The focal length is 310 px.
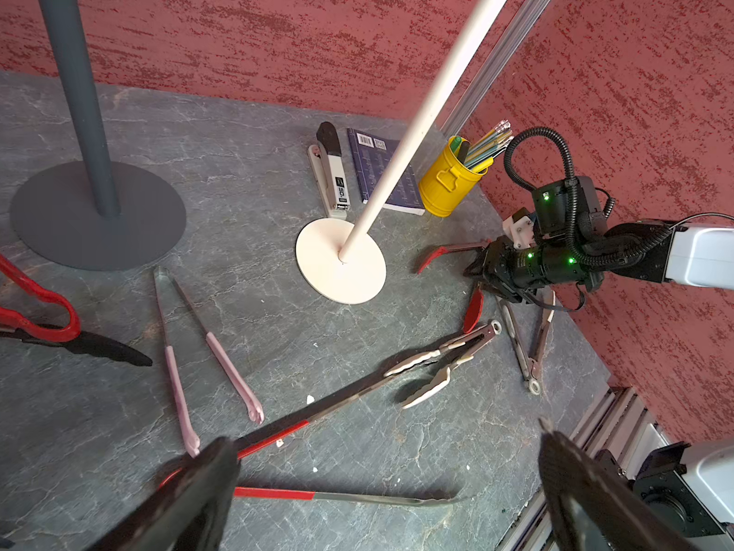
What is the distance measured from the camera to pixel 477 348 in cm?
47.1

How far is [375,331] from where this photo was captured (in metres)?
0.429

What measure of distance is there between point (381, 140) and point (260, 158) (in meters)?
0.274

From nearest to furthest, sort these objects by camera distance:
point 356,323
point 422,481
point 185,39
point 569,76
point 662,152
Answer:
point 422,481
point 356,323
point 185,39
point 662,152
point 569,76

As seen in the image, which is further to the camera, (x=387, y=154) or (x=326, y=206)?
(x=387, y=154)

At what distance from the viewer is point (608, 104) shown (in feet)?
1.890

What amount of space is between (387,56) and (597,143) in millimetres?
455

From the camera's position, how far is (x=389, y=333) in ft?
1.432

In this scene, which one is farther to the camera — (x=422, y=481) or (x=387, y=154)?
(x=387, y=154)

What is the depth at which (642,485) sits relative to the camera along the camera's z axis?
339mm

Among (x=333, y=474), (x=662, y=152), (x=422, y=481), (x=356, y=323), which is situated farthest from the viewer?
(x=662, y=152)

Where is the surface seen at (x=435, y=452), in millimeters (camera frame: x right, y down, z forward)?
(85, 204, 377)

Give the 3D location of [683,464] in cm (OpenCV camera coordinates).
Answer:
(34.8, 19.5, 31.7)

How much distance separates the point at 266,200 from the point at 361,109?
1.152 feet

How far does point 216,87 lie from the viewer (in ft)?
1.711

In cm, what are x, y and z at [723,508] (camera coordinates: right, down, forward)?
(35.6, 21.8, 28.6)

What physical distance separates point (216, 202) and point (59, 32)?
21.2 centimetres

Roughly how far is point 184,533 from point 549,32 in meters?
0.895

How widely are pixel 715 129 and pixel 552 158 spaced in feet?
0.848

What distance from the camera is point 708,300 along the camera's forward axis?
510 mm

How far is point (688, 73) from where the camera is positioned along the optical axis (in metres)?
0.482

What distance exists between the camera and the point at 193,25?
0.440m
